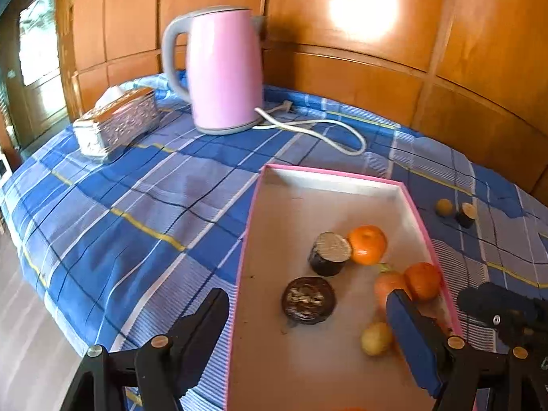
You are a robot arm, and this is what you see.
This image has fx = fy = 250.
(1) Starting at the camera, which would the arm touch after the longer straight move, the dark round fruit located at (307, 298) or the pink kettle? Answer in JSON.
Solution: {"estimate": "the pink kettle"}
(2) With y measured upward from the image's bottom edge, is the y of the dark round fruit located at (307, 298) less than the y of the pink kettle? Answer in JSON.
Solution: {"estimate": "yes"}
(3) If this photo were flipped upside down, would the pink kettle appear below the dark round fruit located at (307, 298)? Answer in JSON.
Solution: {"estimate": "yes"}
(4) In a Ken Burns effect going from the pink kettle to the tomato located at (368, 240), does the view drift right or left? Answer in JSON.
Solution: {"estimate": "right"}
